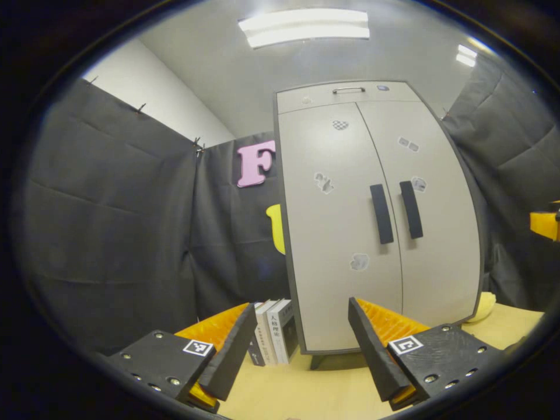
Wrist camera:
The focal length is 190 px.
**Now find how far the spot at x=228, y=158 is from the spot at x=371, y=297.
A. 1216 mm
B. 350 mm
C. 188 mm
D. 652 mm**
A.

**Looking at this photo, what's the depth of the spot at x=228, y=158?
A. 1219 mm
B. 1957 mm
C. 3141 mm
D. 5040 mm**
A.

**Give me the depth of the spot at x=257, y=261.
A. 372 mm
B. 600 mm
C. 231 mm
D. 968 mm**
D.

**Estimate the real-world distance between the spot at x=195, y=176 and the spot at x=257, y=261.
A. 257 mm
B. 798 mm
C. 453 mm**
B.

**If I'm looking through this camera, how far away is the spot at x=195, y=176?
A. 1222 mm
B. 816 mm
C. 544 mm**
A.

**I want to know how far the spot at x=157, y=123 is from the camera.
A. 1492 mm
B. 915 mm
C. 2431 mm
D. 3963 mm**
B.

**Need depth of the spot at x=371, y=297 from the camera.
A. 1491 mm
B. 359 mm
C. 3039 mm
D. 731 mm**
B.

